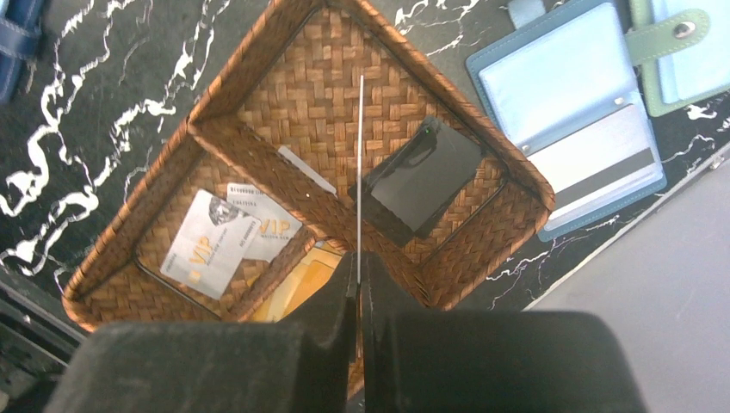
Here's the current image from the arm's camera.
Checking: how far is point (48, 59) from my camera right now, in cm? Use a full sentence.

The range from the camera to point (48, 59) is 26.3 cm.

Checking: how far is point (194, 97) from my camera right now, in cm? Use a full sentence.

The range from the camera to point (194, 97) is 27.0 cm.

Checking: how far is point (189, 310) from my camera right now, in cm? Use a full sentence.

The range from the camera to point (189, 310) is 30.9 cm.

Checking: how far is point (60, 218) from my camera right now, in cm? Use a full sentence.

The range from the camera to point (60, 218) is 30.1 cm.

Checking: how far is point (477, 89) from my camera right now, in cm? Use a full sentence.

The range from the camera to point (477, 89) is 26.5 cm.

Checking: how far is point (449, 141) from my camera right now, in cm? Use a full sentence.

The range from the camera to point (449, 141) is 27.4 cm.

